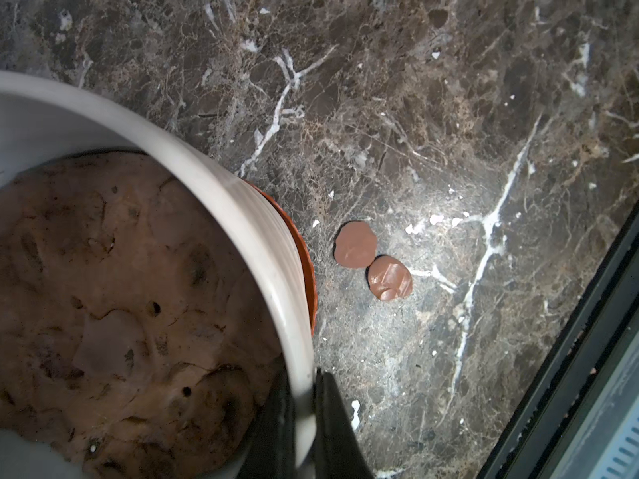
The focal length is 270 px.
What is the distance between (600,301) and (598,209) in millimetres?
85

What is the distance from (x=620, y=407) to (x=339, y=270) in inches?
11.94

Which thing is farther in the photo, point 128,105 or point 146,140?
point 128,105

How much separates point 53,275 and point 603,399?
45.9cm

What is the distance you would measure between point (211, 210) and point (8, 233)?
13.3 centimetres

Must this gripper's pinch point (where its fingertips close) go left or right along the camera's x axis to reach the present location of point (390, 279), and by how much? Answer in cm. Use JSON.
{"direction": "right", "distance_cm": 7.1}

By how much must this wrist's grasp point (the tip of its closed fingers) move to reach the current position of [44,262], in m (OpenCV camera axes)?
(-0.134, -0.037, 0.032)

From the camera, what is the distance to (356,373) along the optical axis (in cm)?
26.8

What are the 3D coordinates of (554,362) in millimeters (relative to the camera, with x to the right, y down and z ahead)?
(228, 112, 279)

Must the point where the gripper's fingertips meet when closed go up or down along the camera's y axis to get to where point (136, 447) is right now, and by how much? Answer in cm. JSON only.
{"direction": "down", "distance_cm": 5.4}

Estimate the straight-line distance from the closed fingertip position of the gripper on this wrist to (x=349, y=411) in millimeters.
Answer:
209

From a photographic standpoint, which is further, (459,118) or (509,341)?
(509,341)

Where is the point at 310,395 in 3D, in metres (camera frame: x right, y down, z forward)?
(-0.003, 0.045, 0.083)

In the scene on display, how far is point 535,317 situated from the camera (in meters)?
0.273

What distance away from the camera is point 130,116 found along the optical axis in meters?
0.074

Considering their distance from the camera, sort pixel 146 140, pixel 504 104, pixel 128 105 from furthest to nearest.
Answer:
pixel 504 104 → pixel 128 105 → pixel 146 140

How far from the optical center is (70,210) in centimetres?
12.8

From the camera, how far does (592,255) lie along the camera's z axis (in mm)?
271

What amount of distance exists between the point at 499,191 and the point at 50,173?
13.01 inches

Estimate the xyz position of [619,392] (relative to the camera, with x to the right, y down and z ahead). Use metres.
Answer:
(0.290, 0.138, 0.282)

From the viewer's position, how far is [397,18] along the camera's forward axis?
240 mm

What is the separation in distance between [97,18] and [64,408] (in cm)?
29.0

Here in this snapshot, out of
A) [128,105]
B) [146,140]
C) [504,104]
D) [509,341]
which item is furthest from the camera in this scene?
[509,341]

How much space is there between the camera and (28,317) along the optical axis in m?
0.130

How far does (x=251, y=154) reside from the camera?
24.3 cm

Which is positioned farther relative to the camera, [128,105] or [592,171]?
[592,171]

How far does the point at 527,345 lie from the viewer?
0.276 metres
